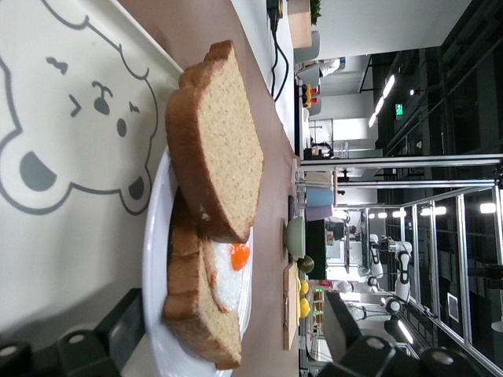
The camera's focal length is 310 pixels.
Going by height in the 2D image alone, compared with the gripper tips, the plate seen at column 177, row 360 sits lower.
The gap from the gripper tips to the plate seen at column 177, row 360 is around 1.8 inches.
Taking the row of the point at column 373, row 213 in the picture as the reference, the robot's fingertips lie below it.
